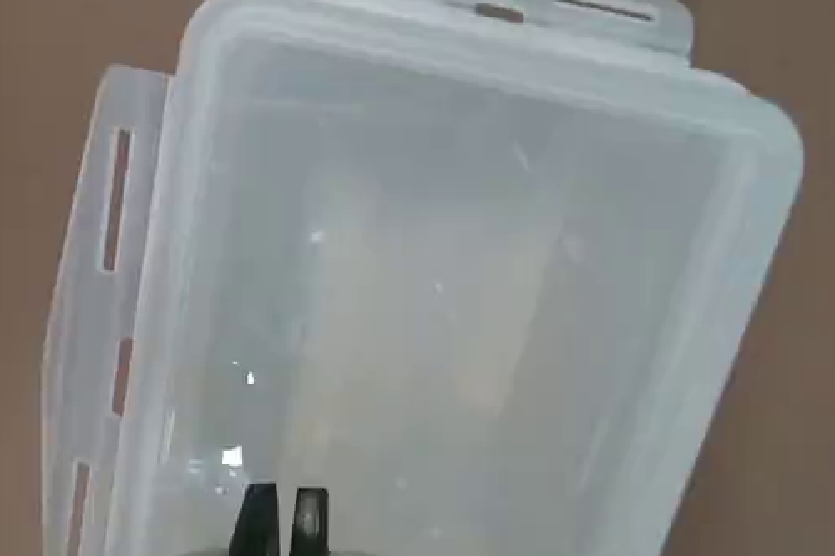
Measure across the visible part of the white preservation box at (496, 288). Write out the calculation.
Actual span ≈ 26.0 cm
Edges: (68, 235), (747, 319)
Apparent span = √((747 − 68)² + (319 − 235)²) = 684 px
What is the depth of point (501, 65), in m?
0.161
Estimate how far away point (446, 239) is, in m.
0.279
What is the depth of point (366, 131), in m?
0.261
